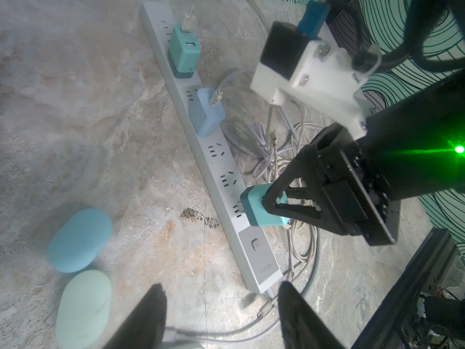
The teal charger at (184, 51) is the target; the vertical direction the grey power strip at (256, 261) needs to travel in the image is up.
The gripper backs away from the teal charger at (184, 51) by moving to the right.
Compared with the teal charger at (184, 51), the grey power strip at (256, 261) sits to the right in the photo.
